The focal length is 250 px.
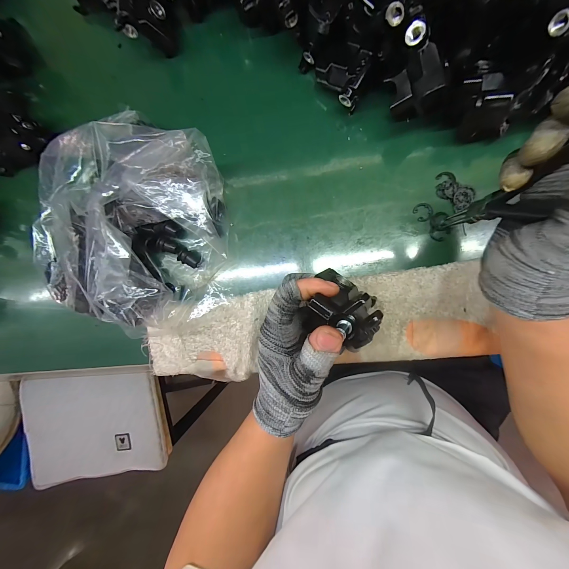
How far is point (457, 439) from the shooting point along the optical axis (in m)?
0.274

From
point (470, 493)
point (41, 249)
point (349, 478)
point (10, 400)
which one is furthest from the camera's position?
point (10, 400)

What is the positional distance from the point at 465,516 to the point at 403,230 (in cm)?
24.2

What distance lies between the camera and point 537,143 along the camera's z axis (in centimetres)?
16.2

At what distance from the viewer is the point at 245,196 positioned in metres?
0.298

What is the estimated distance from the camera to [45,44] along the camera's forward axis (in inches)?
16.87

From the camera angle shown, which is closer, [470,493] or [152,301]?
[470,493]

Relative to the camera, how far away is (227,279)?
0.301 m

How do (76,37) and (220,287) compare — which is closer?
(220,287)

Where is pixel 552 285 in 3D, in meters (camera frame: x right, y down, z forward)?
(0.159, 0.001, 0.149)

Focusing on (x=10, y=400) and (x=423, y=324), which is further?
(x=10, y=400)

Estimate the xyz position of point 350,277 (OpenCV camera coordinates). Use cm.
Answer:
(7.2, -0.7, 27.3)

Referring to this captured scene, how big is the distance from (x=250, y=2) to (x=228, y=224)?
0.765ft

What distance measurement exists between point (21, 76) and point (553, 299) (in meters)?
0.647

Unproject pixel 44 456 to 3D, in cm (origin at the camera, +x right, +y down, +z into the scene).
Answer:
(-57.1, 41.1, 59.8)

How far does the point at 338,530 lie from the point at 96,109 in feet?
2.566

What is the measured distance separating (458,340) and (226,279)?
0.849 ft

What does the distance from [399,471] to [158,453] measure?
540 millimetres

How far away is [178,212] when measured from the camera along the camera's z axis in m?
0.269

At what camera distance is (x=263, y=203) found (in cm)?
29.6

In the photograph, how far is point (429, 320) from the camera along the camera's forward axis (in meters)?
0.262

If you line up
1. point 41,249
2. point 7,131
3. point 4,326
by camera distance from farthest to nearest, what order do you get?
point 4,326
point 7,131
point 41,249

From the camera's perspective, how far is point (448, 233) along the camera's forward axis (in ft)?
0.890
